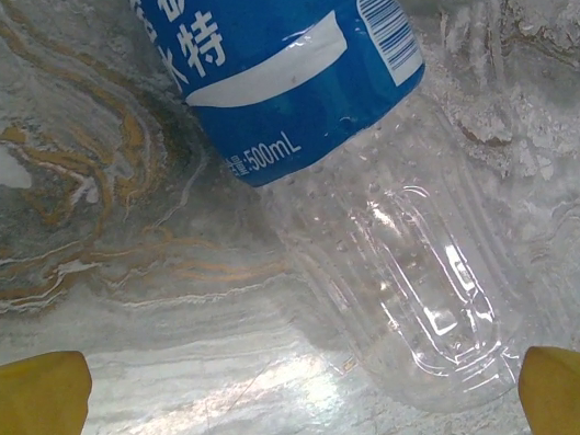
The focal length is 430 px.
Am I right that the surface at (323,231) is closer to the camera than the blue-labelled bottle at (303,113), or not?
(1) Yes
(2) No
(2)
Quick one: depth of the surface at (482,107)?
(1) 21.0 cm
(2) 14.9 cm
(1)
For this image, determine the depth of the surface at (72,29).
(1) 12.7 cm
(2) 18.0 cm
(1)
Along the viewing direction, how far away is the surface at (207,353)?
(1) 4.2 cm
(2) 7.9 cm
(3) 27.7 cm
(4) 14.8 cm
(4)
Are the camera and the surface at (434,167) separated by more than 13 cm?
(1) Yes
(2) No
(1)
What is the distance between the camera and the surface at (64,105)?
(1) 22.5 cm
(2) 12.6 cm
(2)
dist the blue-labelled bottle at (303,113) to the surface at (323,231)?
(1) 7.5 cm
(2) 4.1 cm
(3) 2.3 cm
(1)
Depth to the surface at (515,107), please.
(1) 46.3 cm
(2) 22.2 cm
(3) 96.6 cm
(2)
